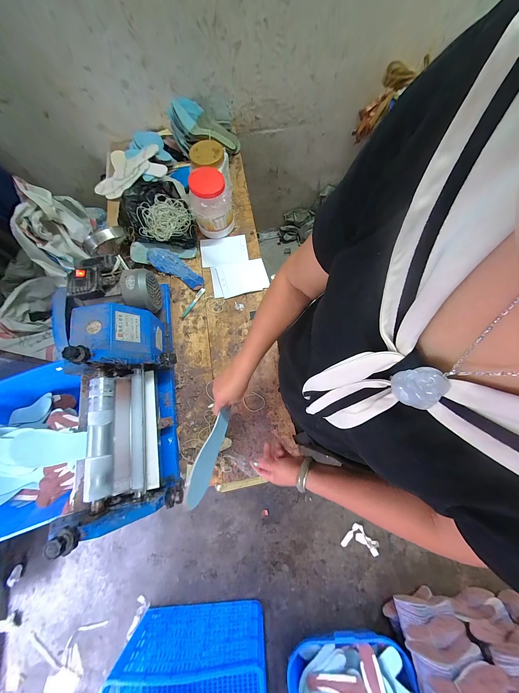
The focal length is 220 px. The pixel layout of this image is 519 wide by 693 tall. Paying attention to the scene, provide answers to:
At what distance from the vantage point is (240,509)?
1.198 metres

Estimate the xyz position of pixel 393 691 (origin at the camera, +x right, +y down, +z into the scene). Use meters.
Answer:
(0.523, 1.346, 0.861)

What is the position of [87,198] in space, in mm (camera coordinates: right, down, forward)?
(-962, -828, 1234)

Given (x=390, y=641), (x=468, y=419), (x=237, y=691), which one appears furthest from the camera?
(x=237, y=691)

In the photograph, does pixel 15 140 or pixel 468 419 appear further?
pixel 15 140

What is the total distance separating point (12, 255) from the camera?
1381mm

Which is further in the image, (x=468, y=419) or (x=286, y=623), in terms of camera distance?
(x=286, y=623)

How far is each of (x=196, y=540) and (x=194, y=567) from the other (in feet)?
0.387

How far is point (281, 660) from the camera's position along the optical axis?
1.044 meters

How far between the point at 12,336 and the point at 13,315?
11.3 centimetres

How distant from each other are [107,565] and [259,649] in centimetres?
83.7

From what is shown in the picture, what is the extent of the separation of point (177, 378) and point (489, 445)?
71.0 cm

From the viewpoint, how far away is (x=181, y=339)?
2.496 feet

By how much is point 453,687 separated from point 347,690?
42.0 centimetres

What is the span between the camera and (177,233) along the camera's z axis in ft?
2.761

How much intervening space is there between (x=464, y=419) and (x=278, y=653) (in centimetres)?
168.1

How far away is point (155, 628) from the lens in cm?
98.8

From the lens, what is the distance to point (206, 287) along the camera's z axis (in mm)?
803

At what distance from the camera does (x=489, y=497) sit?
0.146 m

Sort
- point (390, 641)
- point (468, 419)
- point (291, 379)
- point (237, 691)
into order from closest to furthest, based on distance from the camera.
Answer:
point (468, 419) < point (291, 379) < point (390, 641) < point (237, 691)

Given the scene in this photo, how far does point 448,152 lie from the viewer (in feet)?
0.449

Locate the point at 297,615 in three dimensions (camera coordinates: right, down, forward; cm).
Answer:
(18.4, 130.0, 106.5)
